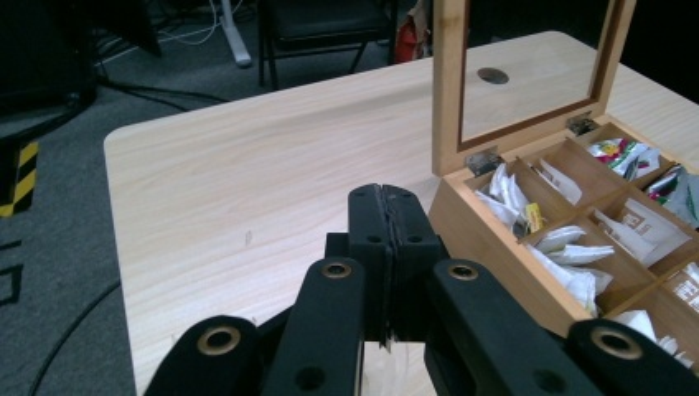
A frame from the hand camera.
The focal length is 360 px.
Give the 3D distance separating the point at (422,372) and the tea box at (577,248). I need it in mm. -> 150 mm
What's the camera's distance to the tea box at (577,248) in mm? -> 268 mm
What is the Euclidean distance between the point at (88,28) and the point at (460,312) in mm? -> 2024 mm
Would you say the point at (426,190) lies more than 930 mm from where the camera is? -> No
